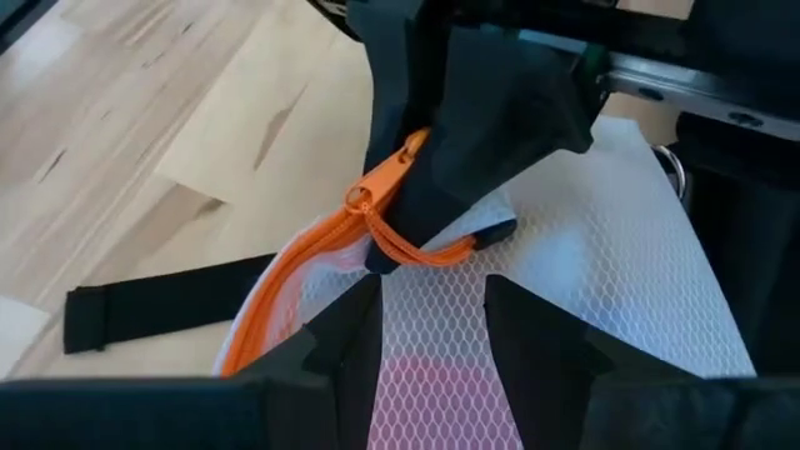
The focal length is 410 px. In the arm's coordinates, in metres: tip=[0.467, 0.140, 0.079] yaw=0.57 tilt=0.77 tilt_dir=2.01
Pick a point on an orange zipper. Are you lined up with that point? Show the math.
Orange zipper: pixel (285, 266)
Going straight down, the gripper lands at: (399, 336)
Gap right in the image ≈ -0.043 m
Gap up in the image ≈ 0.010 m
Image right, in the arm's axes = (cos(yaw), sin(yaw)) = (cos(0.57), sin(0.57)) = (0.842, 0.540)
Image up, in the arm's axes = (-sin(yaw), cos(yaw)) = (-0.540, 0.842)
Move = gap right × image right + gap up × image up = -0.043 × (0.842, 0.540) + 0.010 × (-0.540, 0.842) = (-0.042, -0.015) m
New position = tip + move = (0.467, 0.140) + (-0.042, -0.015) = (0.425, 0.125) m
Length of the move = √((-0.042)² + (-0.015)²) = 0.045 m
Lined up (within 0.02 m)? 0.045 ≥ 0.02, so no
